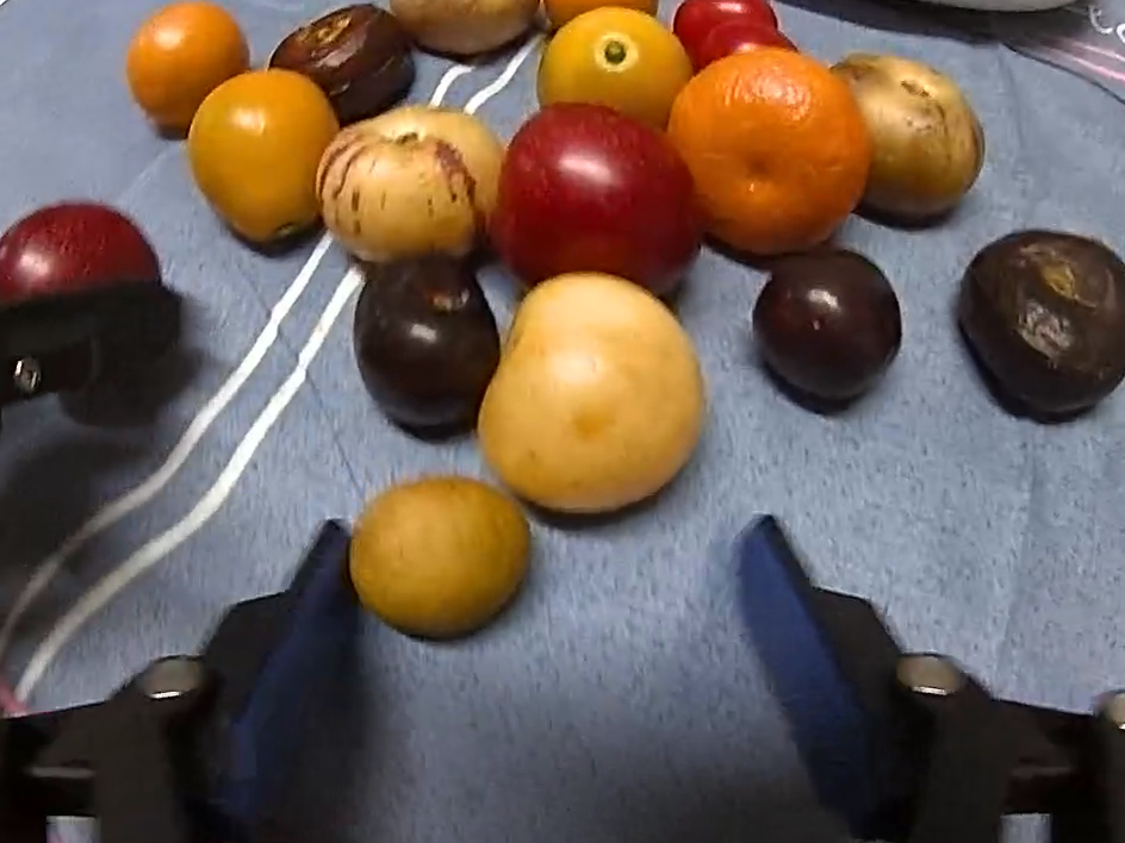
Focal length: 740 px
If a scanner bar swept this photo starting at its right side, which would it pass over sooner, the wrinkled dark brown fruit at (x=1048, y=306) or the pale yellow fruit at (x=597, y=398)?
The wrinkled dark brown fruit
After rotating the photo 90 degrees clockwise, is the wrinkled dark brown fruit at (x=1048, y=306) lower or higher than the pale yellow fruit at (x=597, y=398)?
Lower
